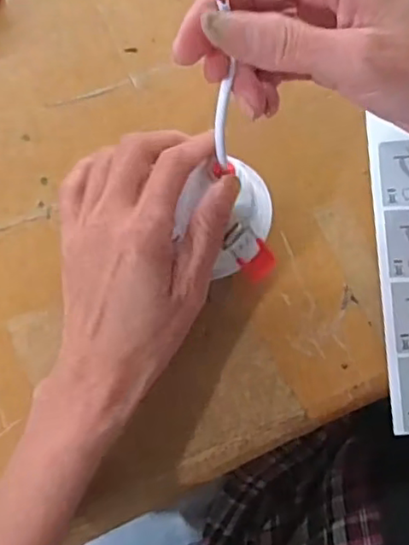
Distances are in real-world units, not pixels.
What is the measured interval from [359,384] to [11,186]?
9.21 inches

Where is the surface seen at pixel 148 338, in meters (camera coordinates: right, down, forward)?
(-0.025, 0.031, 0.295)

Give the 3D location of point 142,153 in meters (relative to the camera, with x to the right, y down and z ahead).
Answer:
(-0.030, -0.060, 0.312)

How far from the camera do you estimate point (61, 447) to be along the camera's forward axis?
0.971 feet

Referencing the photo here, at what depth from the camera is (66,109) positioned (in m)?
0.39

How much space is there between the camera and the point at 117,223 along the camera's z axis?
0.29 metres

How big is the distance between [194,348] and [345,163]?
0.463 ft

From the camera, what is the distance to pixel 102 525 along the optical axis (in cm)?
34.4

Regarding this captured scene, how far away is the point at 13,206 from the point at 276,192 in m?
0.16

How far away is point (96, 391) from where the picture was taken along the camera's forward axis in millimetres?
299

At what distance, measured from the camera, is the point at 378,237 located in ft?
1.13

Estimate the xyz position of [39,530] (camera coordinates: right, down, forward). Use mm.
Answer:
(-72, 115, 287)

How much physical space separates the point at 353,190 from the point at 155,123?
0.13 m

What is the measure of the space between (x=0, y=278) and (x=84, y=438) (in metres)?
0.12

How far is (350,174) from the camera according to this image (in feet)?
1.18

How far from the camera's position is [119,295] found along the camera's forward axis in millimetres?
292

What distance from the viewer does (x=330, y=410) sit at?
0.34m
